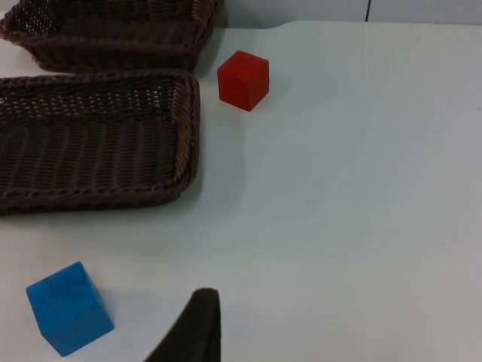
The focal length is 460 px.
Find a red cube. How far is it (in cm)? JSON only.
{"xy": [243, 77], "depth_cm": 56.0}
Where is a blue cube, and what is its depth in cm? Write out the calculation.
Position in the image: (72, 318)
Opposite edges: (50, 275), (85, 344)
Apparent size = sqrt((85 - 50)**2 + (344 - 275)**2) = 77 px
Actual size ~ 6.6 cm
Depth = focal length * actual size / apparent size = 460 * 6.6 / 77 = 39.4 cm
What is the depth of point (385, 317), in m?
0.404
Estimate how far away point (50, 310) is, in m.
0.374
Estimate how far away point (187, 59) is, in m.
0.596
